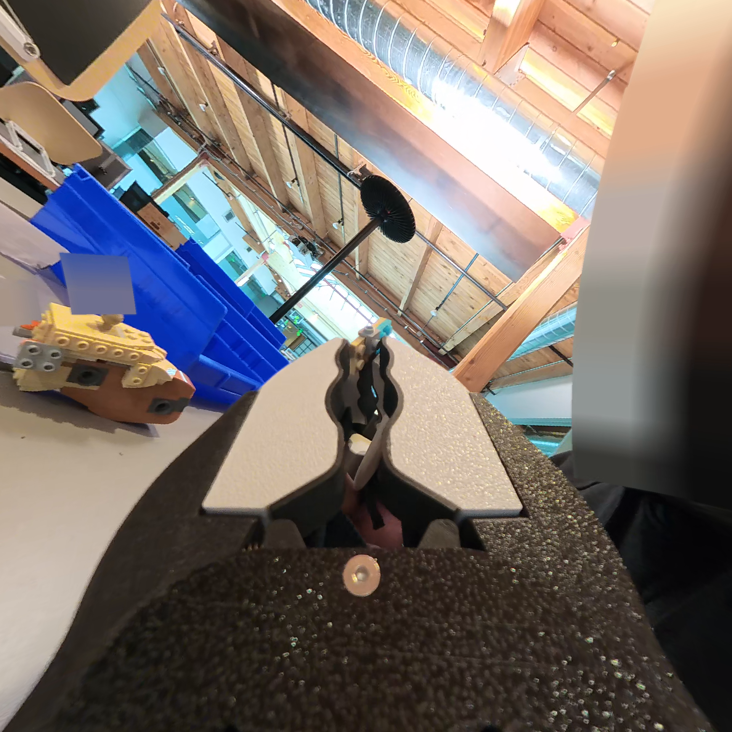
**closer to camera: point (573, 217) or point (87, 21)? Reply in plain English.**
Point (87, 21).

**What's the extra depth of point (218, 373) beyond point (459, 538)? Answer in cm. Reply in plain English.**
Point (218, 373) is farther by 27.2 cm.

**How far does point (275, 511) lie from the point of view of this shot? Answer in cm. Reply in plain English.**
It's about 6.2 cm away.

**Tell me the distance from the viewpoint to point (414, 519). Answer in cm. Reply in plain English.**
The depth is 7.1 cm.

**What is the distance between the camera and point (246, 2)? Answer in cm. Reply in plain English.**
263.4 cm or so.

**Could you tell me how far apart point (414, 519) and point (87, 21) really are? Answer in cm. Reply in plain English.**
~70.9 cm

